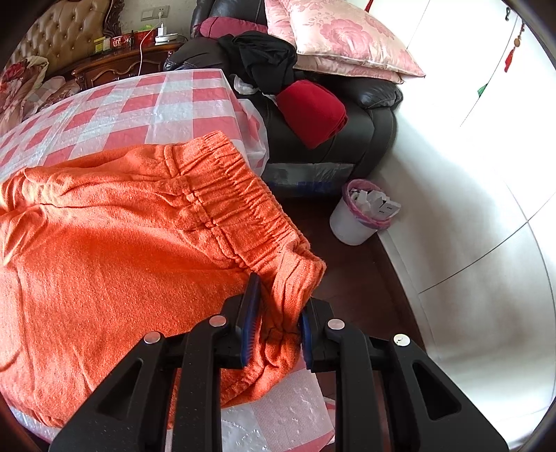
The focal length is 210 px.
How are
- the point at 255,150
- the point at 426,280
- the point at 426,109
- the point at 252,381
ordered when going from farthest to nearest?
the point at 426,280, the point at 426,109, the point at 255,150, the point at 252,381

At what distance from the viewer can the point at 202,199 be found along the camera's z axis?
13.0 cm

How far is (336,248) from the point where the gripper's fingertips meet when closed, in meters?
0.806

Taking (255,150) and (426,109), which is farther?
(426,109)

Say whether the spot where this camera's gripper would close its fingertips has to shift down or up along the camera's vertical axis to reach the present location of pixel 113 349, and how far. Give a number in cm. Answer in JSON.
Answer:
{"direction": "down", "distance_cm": 3.0}

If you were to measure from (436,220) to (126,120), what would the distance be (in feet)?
3.036

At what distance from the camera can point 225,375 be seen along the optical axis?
0.086 m

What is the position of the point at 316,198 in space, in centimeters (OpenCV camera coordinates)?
(16.8, -15.1, 98.2)

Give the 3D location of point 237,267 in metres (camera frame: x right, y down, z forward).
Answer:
(-0.025, 0.022, 0.122)

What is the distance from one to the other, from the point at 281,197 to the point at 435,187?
62.4 centimetres

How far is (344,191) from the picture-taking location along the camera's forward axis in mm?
809

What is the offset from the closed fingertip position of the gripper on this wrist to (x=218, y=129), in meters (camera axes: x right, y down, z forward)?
(-0.068, -0.147, 0.079)

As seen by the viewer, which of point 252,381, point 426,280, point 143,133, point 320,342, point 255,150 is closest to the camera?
point 320,342

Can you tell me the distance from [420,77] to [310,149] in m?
0.589

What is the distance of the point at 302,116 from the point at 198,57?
348mm

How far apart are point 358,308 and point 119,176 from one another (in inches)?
33.97

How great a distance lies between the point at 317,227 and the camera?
92.6cm

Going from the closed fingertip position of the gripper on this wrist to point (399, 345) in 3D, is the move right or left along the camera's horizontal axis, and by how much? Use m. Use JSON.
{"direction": "right", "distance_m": 0.040}

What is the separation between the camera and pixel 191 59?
1.335ft

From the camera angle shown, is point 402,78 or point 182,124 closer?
point 182,124

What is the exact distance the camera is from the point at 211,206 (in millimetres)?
129

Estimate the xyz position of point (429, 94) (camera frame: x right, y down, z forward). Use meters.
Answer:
(0.574, -0.523, 0.543)

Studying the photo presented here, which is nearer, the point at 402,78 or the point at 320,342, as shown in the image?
the point at 320,342

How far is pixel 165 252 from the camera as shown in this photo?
11.6cm

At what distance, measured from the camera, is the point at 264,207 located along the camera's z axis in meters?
0.131

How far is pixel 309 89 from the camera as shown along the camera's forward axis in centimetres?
50.2
